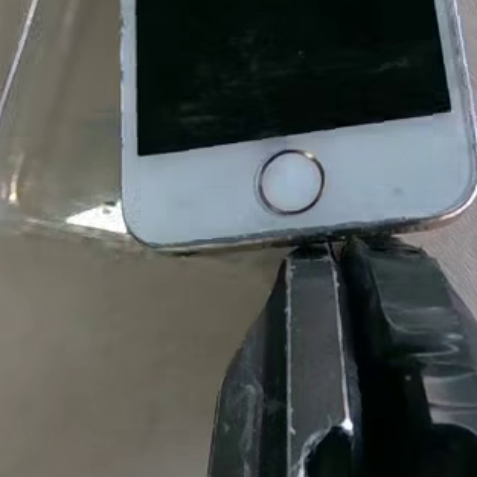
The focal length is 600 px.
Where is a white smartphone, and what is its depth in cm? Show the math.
Position in the image: (297, 99)
Endpoints: (122, 47), (462, 43)
Apparent size = √((462 − 122)² + (47 − 43)²) = 340 px
Real size ≈ 5.6 cm
Depth = focal length × real size / apparent size = 600 × 5.6 / 340 = 9.9 cm
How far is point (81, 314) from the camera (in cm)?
11.5
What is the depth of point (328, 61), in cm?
9.6
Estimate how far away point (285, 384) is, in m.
0.062
